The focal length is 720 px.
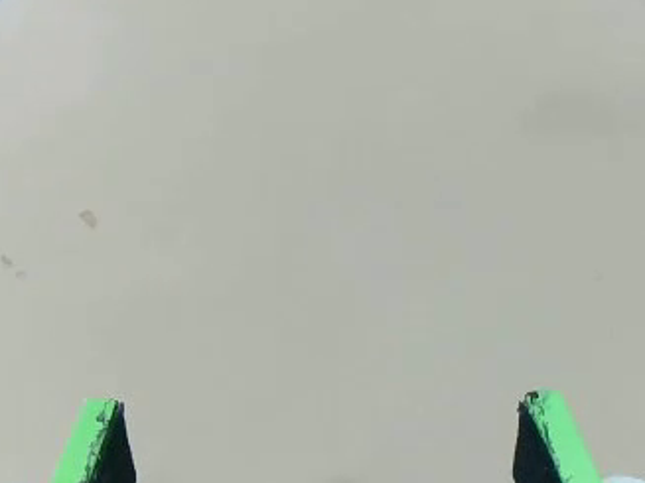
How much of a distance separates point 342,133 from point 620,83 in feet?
0.625

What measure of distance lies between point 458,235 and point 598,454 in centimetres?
15.4

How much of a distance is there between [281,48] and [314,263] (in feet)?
0.472

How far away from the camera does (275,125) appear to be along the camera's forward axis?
43.4 cm

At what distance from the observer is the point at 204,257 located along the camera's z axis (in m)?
0.413

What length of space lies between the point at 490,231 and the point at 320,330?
11.6 cm

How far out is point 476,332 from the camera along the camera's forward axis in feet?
1.310

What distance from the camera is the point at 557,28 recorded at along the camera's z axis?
1.483ft

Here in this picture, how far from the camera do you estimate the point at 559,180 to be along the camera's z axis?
0.423m

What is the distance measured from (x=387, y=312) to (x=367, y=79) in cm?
14.8

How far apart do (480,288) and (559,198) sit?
77 millimetres

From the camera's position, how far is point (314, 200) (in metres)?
0.421

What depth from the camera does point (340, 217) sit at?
0.418m

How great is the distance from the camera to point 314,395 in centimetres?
39.0

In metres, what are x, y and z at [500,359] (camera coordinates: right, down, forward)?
(0.101, 0.067, 0.395)

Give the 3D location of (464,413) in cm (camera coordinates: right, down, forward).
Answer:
(7.9, 9.6, 38.7)

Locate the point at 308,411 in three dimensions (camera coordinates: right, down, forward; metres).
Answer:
(-0.008, 0.094, 0.388)

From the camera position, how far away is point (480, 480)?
14.85 inches

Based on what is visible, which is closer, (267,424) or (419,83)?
(267,424)
